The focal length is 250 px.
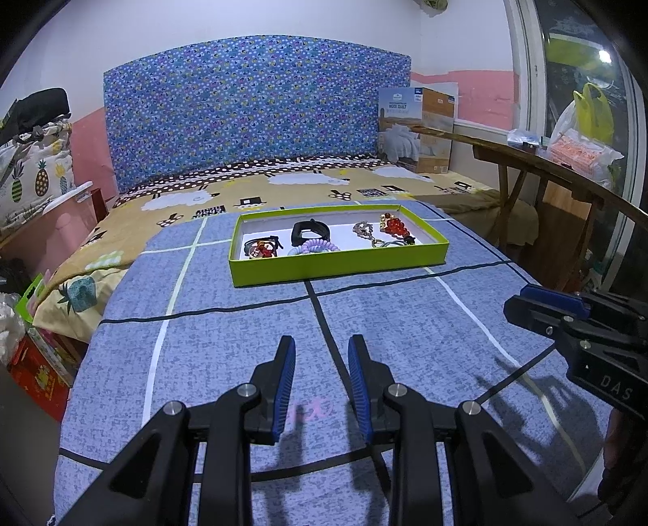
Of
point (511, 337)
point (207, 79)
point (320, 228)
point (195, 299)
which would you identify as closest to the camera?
point (511, 337)

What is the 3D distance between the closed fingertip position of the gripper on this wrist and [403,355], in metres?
0.099

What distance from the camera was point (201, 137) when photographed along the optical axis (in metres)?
1.110

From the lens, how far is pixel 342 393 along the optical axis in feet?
0.536

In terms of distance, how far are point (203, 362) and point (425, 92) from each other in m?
1.461

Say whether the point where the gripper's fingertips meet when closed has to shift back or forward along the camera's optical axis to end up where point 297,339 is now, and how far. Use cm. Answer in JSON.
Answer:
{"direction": "forward", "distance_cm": 7.9}

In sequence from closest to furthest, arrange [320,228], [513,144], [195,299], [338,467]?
[338,467] → [195,299] → [320,228] → [513,144]

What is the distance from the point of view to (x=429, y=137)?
3.719ft

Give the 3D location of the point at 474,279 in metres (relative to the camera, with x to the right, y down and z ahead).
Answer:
(0.200, 0.001, 0.282)

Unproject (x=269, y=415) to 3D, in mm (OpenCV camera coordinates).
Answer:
(-16, 43, 69)

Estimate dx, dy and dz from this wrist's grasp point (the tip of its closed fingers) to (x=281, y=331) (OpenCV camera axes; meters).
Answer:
(-0.034, 0.012, 0.085)

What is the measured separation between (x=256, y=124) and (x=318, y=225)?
46.86 inches

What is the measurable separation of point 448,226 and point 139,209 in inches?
40.89

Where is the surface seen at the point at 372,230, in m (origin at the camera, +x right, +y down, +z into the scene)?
(0.077, -0.071, 0.362)

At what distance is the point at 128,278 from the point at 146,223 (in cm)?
47.3

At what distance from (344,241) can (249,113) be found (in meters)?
1.241

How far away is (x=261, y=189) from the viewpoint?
2.895 ft

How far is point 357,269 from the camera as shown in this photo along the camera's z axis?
0.289 metres

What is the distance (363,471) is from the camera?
114mm

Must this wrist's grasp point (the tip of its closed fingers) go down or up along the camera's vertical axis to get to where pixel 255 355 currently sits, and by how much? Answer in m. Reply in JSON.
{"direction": "down", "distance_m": 0.028}

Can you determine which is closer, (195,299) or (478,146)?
(195,299)

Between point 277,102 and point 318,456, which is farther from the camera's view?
point 277,102

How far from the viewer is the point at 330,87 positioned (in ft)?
3.862

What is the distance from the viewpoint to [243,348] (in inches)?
7.80

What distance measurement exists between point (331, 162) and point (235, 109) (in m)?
0.638

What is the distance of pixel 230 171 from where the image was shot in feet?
3.871
